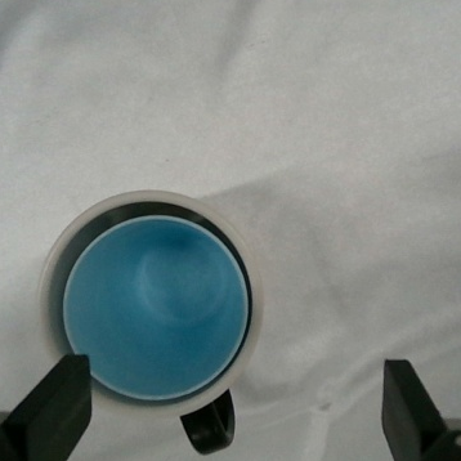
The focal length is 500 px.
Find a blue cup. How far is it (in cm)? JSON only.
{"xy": [153, 308], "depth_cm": 23.8}
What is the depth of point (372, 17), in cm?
30.0
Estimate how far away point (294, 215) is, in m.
0.294
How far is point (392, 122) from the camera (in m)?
0.297
